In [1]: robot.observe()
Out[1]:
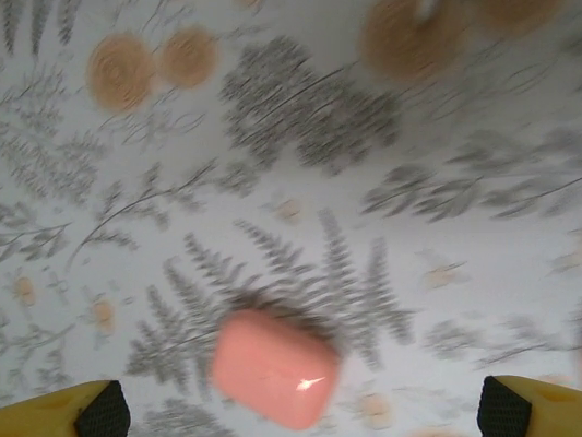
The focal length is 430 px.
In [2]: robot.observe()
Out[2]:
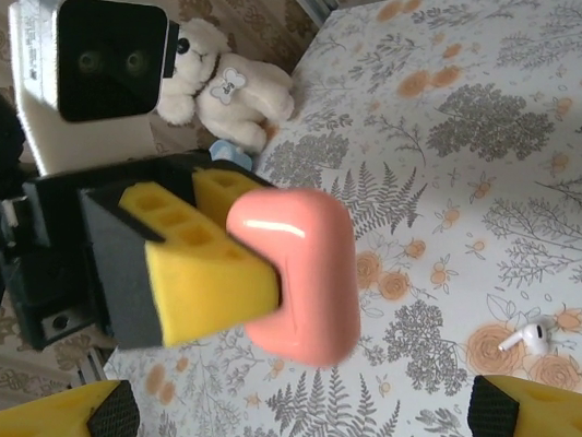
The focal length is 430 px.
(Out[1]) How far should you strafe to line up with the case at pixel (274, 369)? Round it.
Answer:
1 cm left
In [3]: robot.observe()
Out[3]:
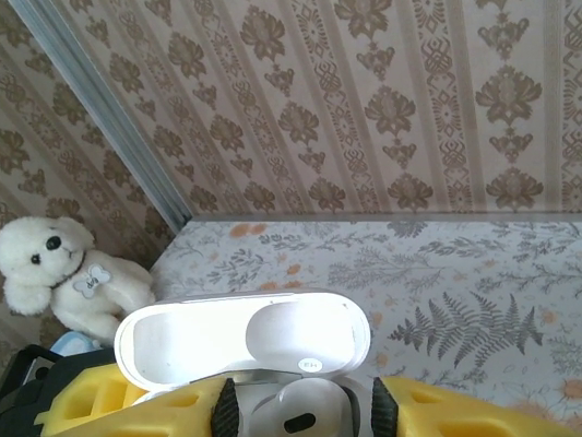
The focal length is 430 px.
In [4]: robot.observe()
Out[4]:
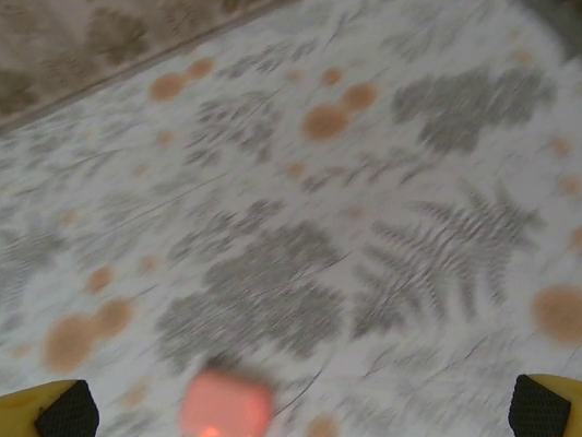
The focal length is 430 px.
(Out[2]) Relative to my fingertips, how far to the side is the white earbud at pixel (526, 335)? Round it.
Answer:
15 cm right
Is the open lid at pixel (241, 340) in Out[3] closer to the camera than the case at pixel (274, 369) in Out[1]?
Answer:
Yes
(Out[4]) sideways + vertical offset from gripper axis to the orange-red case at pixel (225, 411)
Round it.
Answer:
5 cm left, then 14 cm down
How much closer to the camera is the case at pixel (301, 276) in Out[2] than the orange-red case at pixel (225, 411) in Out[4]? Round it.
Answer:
14 cm
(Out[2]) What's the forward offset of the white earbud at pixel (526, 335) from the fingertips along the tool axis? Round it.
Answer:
16 cm
